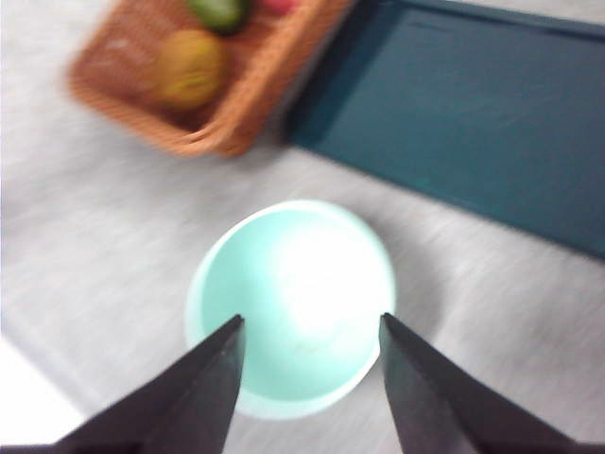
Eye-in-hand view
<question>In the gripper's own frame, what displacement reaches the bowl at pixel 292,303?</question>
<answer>left by 13 mm; down by 85 mm; forward by 152 mm</answer>
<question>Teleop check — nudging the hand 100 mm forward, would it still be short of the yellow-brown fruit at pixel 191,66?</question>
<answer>yes</answer>
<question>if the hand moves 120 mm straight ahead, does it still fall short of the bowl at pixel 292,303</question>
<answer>yes</answer>
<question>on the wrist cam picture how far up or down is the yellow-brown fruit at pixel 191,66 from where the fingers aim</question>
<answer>up by 67 mm</answer>
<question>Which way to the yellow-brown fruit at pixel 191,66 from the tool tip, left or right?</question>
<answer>left</answer>
